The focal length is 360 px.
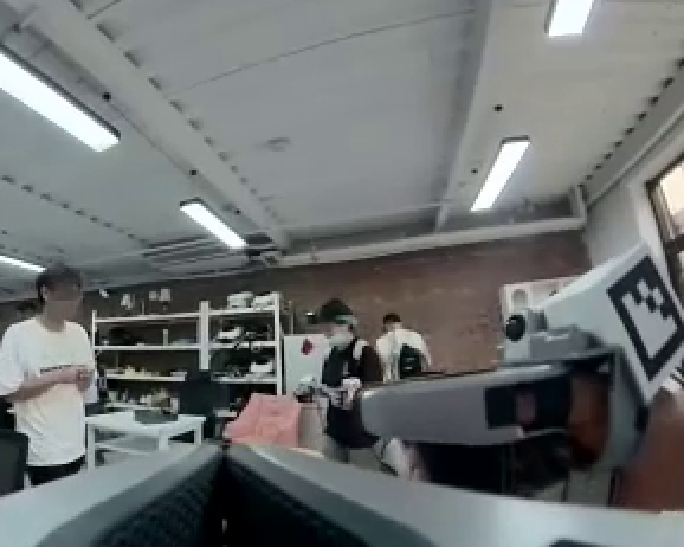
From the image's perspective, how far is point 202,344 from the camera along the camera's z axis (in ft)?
13.85

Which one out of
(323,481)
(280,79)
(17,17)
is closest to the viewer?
(323,481)

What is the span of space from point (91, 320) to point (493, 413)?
554.4 cm

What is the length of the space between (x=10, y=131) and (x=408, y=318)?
4537 millimetres

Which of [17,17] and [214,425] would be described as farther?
[214,425]

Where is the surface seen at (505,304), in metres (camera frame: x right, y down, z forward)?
(1.945, 0.353, 4.402)

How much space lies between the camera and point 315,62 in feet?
6.56

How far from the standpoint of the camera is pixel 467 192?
4133 millimetres

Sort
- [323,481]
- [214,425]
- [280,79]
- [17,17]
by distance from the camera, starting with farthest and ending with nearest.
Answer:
[214,425], [280,79], [17,17], [323,481]

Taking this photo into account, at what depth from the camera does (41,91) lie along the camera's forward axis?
1194 millimetres

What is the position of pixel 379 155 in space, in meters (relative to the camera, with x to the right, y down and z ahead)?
(0.361, -1.028, 3.190)

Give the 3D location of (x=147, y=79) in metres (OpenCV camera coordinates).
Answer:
(-1.079, -1.200, 1.763)

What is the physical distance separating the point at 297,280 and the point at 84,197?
2.83 m

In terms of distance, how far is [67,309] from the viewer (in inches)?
52.43

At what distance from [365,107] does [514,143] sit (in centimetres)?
107.3

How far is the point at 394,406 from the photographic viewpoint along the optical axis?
182 mm

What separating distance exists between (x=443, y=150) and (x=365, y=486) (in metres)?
3.47

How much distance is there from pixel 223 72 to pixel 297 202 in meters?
2.03

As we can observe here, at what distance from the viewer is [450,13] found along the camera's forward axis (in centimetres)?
178.5

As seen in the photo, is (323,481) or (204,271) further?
(204,271)

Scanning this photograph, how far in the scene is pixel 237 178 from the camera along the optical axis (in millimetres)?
3131

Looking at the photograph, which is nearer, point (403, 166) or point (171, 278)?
point (403, 166)

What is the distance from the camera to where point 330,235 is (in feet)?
15.54
